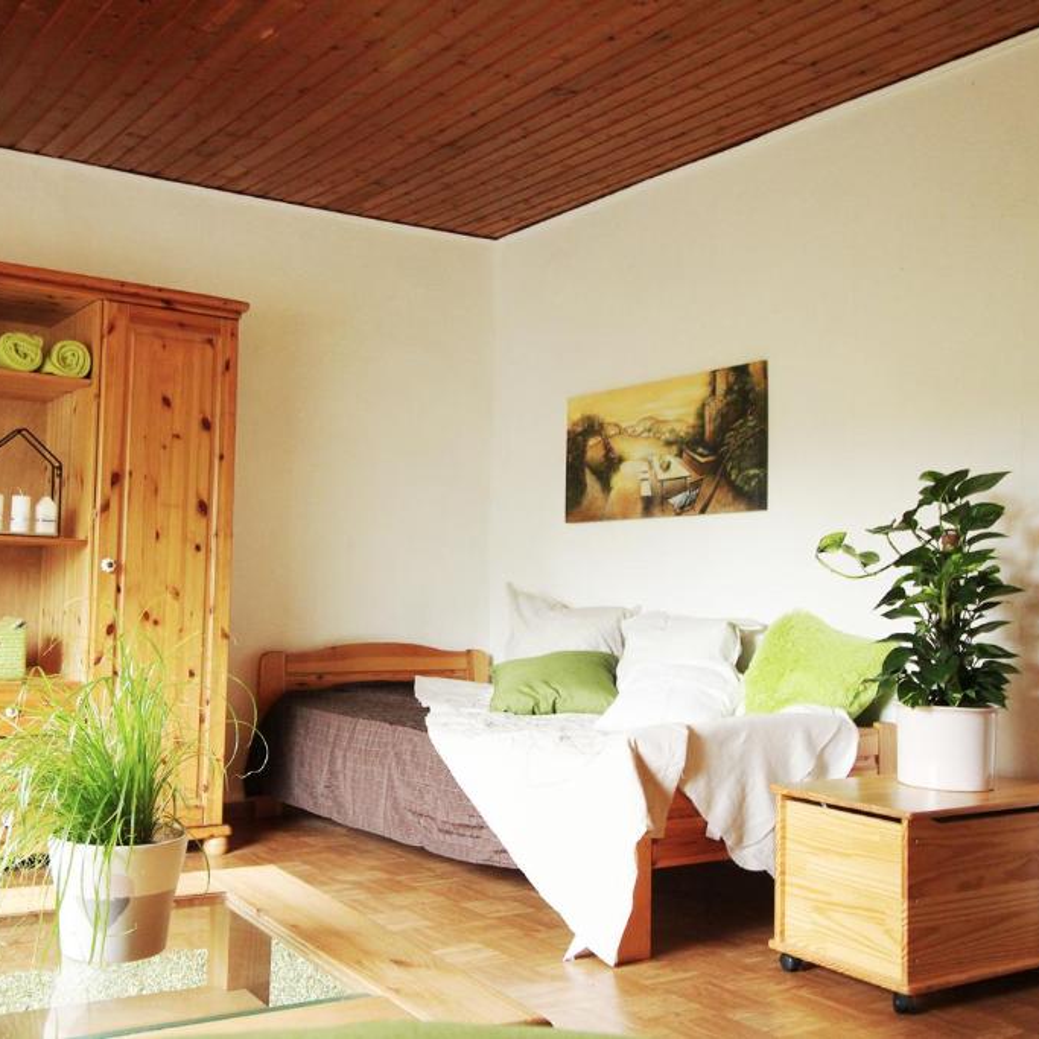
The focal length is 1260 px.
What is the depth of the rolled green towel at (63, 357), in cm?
413.7
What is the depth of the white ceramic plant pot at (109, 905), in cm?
179.7
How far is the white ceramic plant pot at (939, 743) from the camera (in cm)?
309.4
